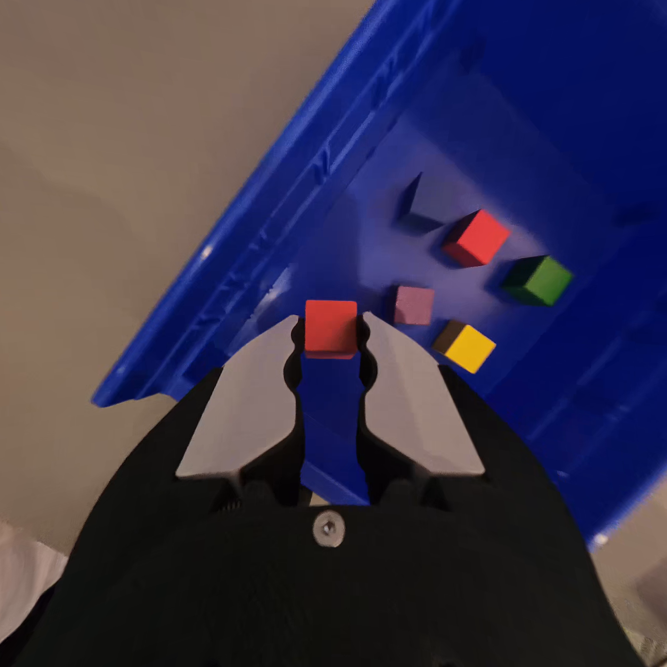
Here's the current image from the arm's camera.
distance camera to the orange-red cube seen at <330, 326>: 0.13 m
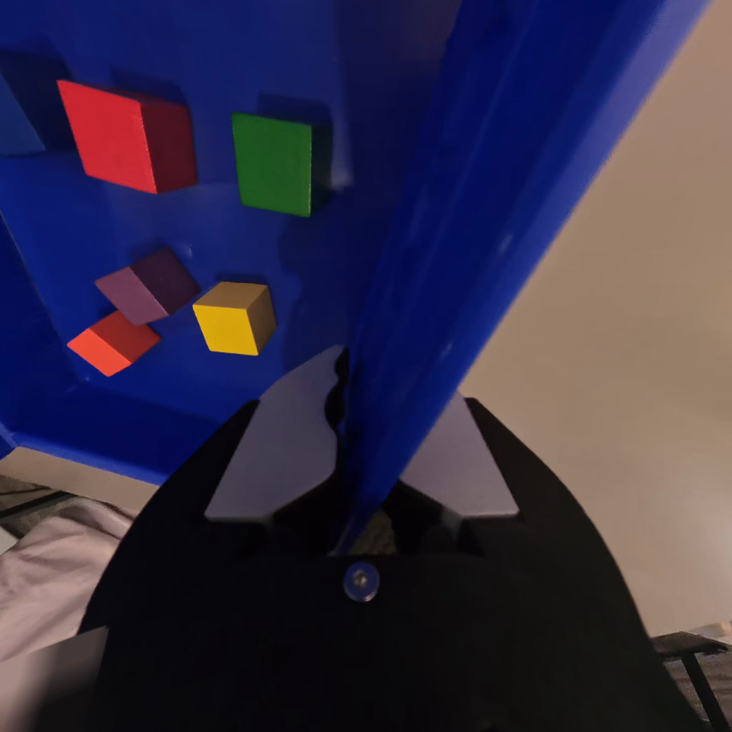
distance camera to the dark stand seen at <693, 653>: 2.11 m
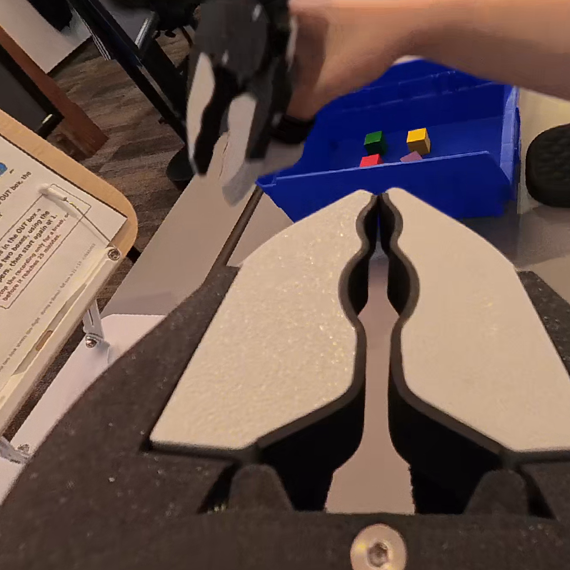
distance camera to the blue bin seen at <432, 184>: 0.47 m
